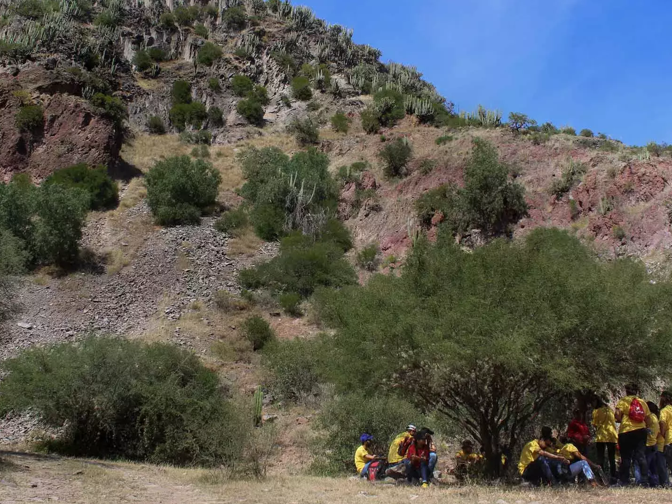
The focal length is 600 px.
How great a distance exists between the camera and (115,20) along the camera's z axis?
59222mm

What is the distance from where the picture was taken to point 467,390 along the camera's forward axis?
987 centimetres

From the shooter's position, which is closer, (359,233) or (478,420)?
(478,420)

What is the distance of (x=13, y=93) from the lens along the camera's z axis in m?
38.0

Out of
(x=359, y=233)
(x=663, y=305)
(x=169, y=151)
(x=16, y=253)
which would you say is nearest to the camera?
(x=663, y=305)

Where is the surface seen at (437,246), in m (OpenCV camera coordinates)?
(3.22, -0.19, 19.16)

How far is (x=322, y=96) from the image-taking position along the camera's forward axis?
2094 inches

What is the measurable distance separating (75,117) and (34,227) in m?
11.9

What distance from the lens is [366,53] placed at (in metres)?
64.7

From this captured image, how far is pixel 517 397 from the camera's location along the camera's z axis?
989cm

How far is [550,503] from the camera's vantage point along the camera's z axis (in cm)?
701

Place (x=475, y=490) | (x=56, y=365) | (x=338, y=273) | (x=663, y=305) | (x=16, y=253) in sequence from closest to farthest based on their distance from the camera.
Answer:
1. (x=475, y=490)
2. (x=663, y=305)
3. (x=56, y=365)
4. (x=16, y=253)
5. (x=338, y=273)

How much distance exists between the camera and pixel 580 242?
2312 cm

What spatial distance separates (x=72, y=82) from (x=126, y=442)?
3185 cm

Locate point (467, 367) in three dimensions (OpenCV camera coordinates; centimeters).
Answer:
(196, 173, 902)

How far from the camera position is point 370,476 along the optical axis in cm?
1089

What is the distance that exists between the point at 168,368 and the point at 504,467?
1076 centimetres

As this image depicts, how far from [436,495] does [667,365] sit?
14.2 ft

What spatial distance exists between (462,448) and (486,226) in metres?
19.3

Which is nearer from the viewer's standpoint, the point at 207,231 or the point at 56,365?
the point at 56,365

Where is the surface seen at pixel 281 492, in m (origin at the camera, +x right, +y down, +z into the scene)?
(-0.83, 3.65, 9.09)

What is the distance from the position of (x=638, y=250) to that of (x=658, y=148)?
7541mm

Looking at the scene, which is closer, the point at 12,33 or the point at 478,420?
the point at 478,420
